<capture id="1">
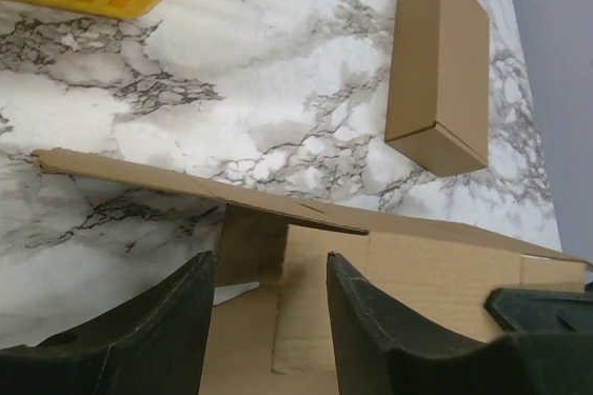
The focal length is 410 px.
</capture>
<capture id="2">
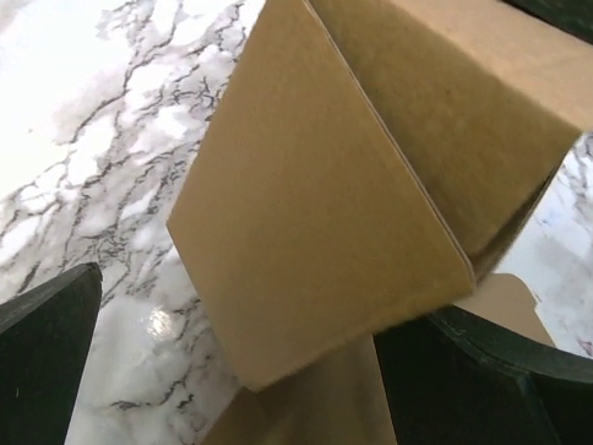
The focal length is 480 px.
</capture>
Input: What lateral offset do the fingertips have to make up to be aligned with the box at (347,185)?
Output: 2.3 centimeters to the right.
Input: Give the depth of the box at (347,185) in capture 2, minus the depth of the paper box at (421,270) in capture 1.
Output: -10.5 centimeters.
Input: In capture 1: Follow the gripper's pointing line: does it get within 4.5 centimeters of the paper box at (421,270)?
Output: No.
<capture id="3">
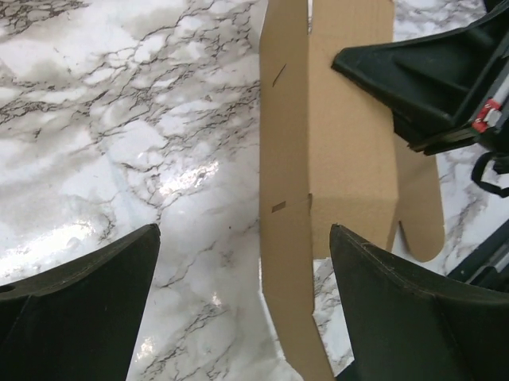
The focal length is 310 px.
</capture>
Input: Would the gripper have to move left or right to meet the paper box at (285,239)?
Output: Right.
